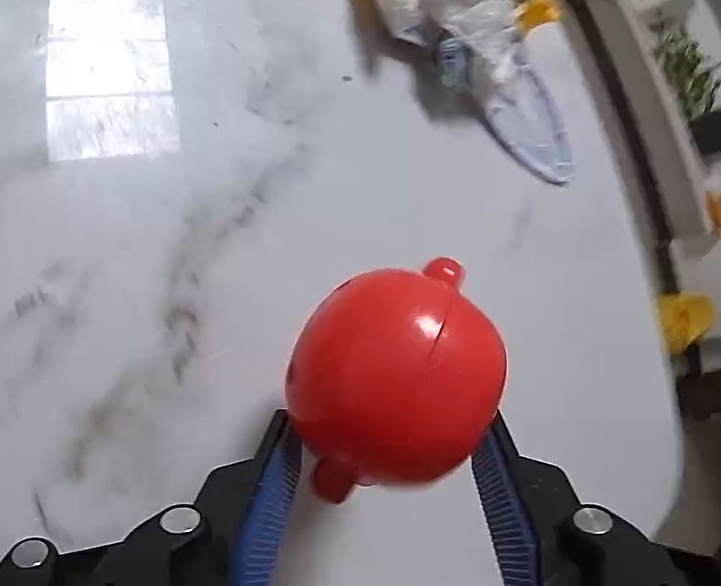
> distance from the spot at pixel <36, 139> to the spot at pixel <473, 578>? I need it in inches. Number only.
10.7
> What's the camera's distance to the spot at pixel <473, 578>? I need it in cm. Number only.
23.1
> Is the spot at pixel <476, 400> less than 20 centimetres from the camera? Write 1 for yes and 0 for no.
1
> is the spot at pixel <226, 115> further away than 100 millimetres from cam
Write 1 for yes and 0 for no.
1
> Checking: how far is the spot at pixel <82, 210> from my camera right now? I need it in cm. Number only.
15.6
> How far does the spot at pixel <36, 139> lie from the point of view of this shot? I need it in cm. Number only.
14.7
